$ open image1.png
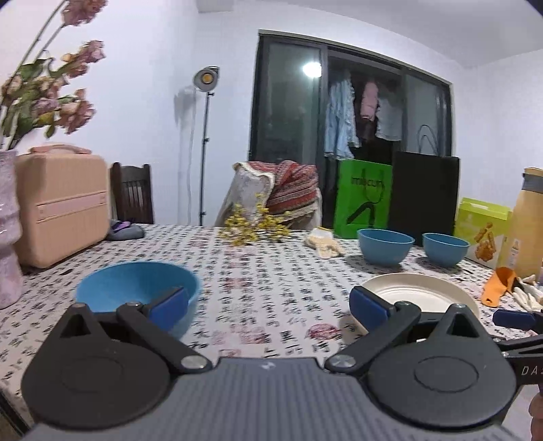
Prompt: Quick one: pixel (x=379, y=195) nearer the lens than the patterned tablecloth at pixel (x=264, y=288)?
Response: no

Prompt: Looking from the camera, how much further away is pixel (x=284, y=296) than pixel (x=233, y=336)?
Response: 0.124m

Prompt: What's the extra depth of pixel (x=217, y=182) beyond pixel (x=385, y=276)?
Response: 1.686m

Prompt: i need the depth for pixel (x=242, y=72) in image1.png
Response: 2.000m

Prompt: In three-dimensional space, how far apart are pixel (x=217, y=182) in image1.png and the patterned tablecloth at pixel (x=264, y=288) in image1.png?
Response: 1.761m

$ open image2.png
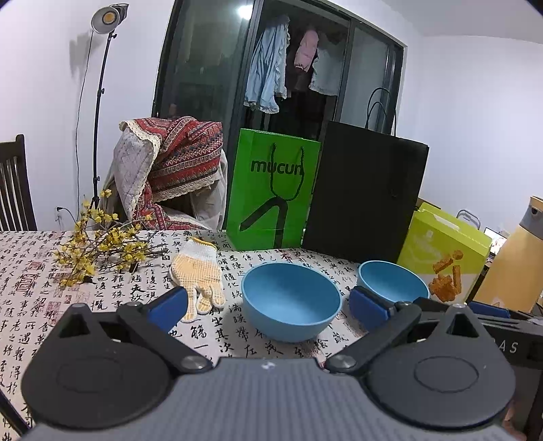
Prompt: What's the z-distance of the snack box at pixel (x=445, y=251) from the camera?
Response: 0.486m

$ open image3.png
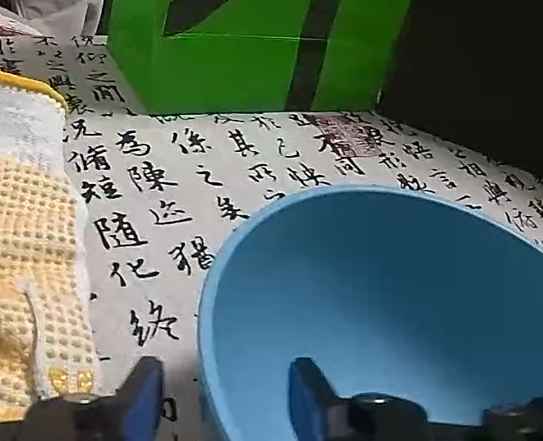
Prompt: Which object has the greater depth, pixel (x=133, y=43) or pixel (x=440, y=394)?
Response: pixel (x=133, y=43)

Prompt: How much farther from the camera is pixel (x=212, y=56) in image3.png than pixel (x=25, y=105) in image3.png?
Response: 0.071m

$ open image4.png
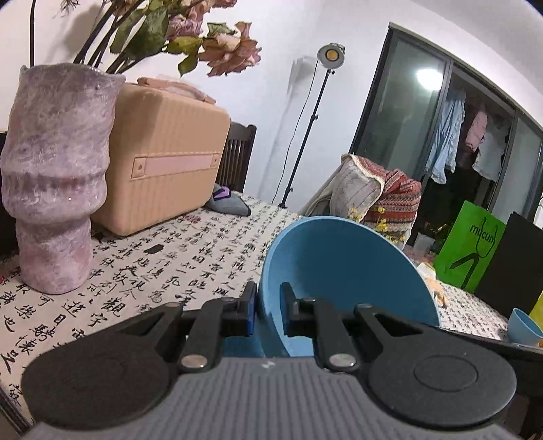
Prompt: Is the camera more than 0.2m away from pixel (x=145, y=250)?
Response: yes

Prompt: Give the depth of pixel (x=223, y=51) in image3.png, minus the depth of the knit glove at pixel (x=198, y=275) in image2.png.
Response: -0.093m

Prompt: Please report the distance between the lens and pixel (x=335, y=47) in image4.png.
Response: 1.425m

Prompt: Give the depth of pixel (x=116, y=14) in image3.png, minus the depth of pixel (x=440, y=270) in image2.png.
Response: -0.106m

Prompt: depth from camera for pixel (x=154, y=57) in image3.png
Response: 0.347m

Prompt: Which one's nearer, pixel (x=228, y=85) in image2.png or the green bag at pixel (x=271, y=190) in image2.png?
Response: the green bag at pixel (x=271, y=190) in image2.png

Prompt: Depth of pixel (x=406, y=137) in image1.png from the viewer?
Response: 2.424m

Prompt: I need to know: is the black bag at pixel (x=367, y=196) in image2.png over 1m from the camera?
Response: no

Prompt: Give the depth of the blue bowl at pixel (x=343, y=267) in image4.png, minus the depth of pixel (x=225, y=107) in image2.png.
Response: -1.675m

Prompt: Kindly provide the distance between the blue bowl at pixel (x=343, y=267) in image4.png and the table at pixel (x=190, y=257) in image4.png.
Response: 0.267m

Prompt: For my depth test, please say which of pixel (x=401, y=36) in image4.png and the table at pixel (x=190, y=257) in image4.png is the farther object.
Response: pixel (x=401, y=36) in image4.png

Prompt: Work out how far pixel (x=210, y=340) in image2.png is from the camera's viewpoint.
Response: 0.339m

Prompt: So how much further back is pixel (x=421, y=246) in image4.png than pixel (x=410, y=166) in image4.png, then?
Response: 1.570m

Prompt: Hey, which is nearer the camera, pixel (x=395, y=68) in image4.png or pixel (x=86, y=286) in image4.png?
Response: pixel (x=86, y=286) in image4.png

